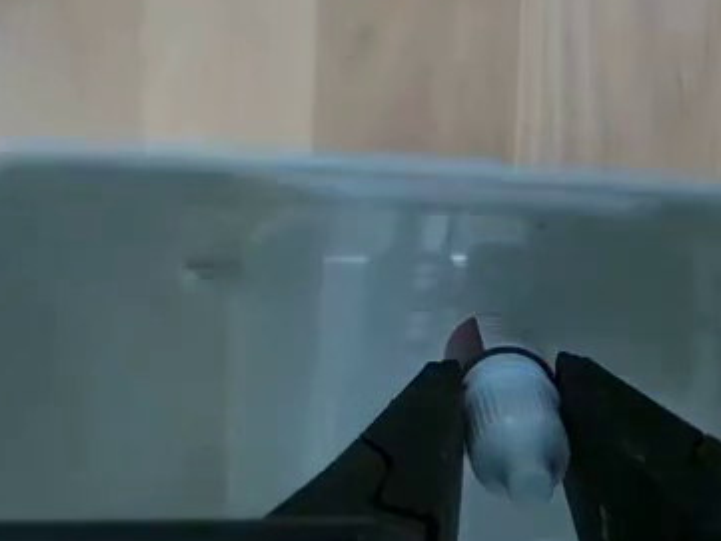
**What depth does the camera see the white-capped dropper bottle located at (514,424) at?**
~86 mm

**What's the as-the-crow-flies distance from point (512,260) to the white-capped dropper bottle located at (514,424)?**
~59 mm

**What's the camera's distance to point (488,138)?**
~144 mm

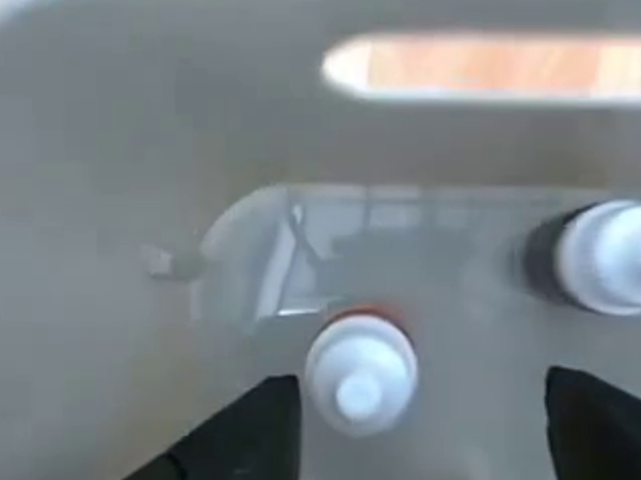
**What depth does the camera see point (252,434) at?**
~80 mm

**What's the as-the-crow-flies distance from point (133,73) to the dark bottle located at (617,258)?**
~105 mm

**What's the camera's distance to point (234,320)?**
~136 mm

